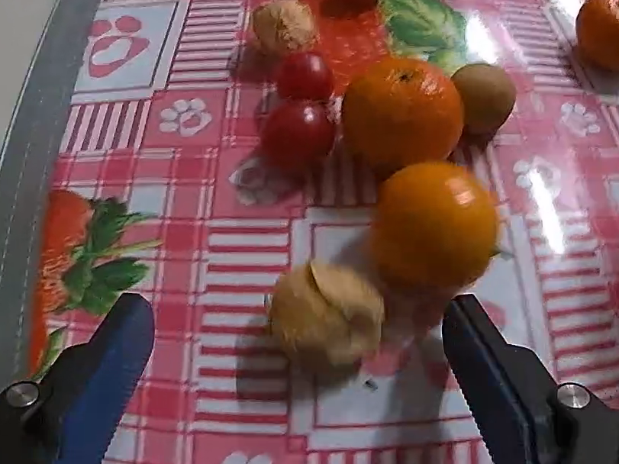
If this photo were rotated 90 degrees counterclockwise, would the papery husked fruit at pixel <327, 318> be below or above the kiwi?
below

Suppose another picture is butted against this photo's left edge. Is the kiwi nearer that shared border than the opposite edge?
no

Suppose a haze effect is added that grows stronger toward the top of the picture; which of the kiwi or the papery husked fruit at pixel <327, 318> looks hazier?
the kiwi

